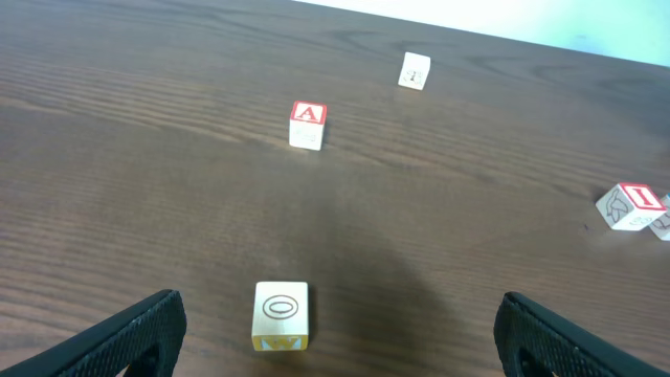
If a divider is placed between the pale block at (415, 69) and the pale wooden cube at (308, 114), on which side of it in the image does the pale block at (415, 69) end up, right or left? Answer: Right
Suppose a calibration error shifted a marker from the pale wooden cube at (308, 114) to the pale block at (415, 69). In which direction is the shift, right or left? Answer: Right
